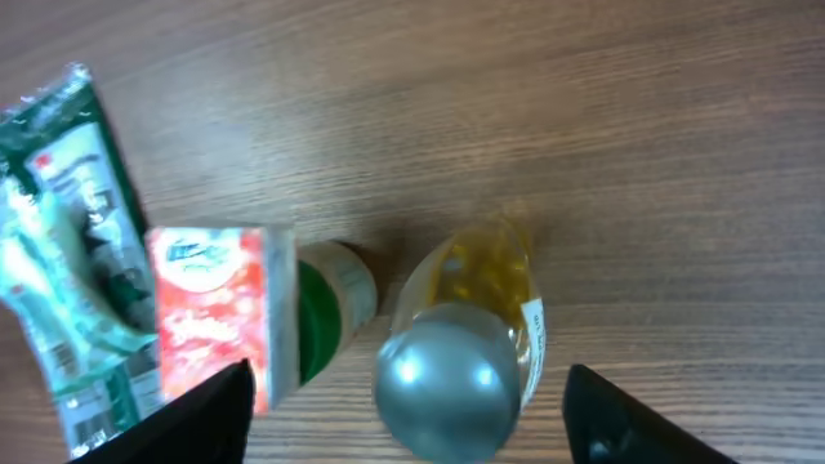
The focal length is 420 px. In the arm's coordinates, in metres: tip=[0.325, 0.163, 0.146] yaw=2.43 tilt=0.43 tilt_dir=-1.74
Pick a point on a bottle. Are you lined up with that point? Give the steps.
Bottle: pixel (459, 361)
Spot straight below the gripper: (407, 384)
Error right in the picture ~ 0.013 m
Error up in the picture ~ 0.010 m
Picture right, in the arm's axes = (cos(yaw), sin(yaw)) = (cos(2.43), sin(2.43)) = (-0.757, 0.653)
Picture up, in the arm's axes = (-sin(yaw), cos(yaw)) = (-0.653, -0.757)
Move = error right * picture right + error up * picture up = 0.013 * (-0.757, 0.653) + 0.010 * (-0.653, -0.757) = (-0.016, 0.001) m
Goal = tip + move = (0.325, 0.163) + (-0.016, 0.001) = (0.309, 0.164) m
Length of the move = sqrt((-0.016)**2 + 0.001**2) = 0.016 m
Lined up (within 0.02 m)? 0.016 < 0.02, so yes
